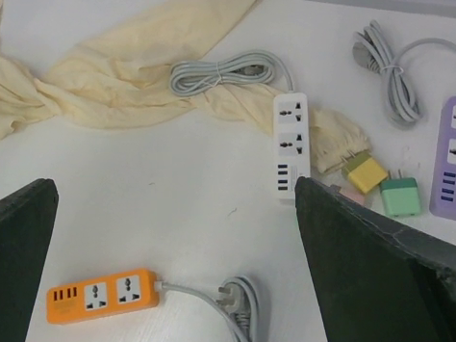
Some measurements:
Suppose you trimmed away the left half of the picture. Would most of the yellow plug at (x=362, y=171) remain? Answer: yes
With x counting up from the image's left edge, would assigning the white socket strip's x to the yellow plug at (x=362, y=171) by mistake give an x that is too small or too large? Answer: too small
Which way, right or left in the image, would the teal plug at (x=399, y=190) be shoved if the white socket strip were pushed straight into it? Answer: right
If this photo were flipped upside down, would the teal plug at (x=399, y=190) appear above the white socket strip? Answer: yes
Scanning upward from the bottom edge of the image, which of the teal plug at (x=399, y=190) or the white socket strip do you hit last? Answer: the white socket strip
